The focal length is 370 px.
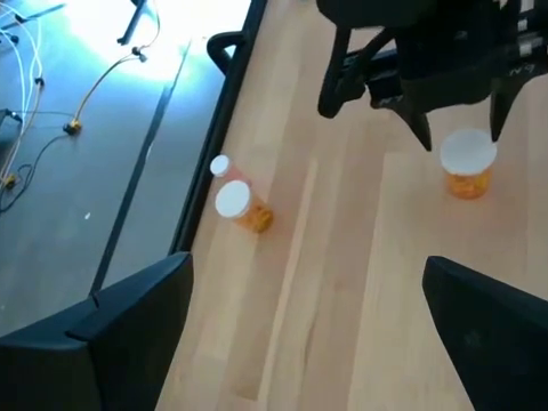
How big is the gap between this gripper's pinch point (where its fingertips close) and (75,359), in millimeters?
68

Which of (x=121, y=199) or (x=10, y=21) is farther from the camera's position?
(x=10, y=21)

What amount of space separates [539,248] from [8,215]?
9.437ft

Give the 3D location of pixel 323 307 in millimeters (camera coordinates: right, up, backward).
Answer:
(53, -109, -391)

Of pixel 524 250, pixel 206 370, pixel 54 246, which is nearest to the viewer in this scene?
pixel 524 250

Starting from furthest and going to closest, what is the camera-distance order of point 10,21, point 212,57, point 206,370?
point 10,21
point 212,57
point 206,370

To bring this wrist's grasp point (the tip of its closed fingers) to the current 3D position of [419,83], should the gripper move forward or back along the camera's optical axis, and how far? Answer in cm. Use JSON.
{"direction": "forward", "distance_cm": 10.5}

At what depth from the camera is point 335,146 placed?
0.466 m

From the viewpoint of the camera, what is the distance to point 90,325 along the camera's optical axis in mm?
63

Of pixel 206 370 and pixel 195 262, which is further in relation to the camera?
pixel 195 262

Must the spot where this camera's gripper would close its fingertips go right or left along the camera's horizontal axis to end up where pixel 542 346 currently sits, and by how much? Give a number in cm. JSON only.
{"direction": "right", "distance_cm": 3.7}

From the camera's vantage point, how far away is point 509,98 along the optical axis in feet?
0.871

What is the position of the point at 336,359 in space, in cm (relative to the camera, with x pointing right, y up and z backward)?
(6.2, -15.3, -36.5)

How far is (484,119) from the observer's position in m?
0.394

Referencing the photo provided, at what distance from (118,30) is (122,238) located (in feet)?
5.854

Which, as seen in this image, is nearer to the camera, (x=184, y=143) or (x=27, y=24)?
(x=184, y=143)

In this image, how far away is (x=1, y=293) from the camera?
2.111m

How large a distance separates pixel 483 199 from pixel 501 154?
5.2 cm

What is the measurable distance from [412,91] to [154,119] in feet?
6.845

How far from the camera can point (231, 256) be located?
469 mm

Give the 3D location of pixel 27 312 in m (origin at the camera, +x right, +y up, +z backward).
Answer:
(-1.306, -0.567, -1.946)

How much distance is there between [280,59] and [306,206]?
258mm

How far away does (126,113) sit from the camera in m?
2.271

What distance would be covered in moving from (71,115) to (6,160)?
67.4 cm

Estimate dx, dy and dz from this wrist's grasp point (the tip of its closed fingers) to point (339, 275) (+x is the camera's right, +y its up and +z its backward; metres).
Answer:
(0.060, -0.055, -0.288)

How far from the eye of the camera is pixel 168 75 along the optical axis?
223.9 cm

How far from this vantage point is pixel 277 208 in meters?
0.467
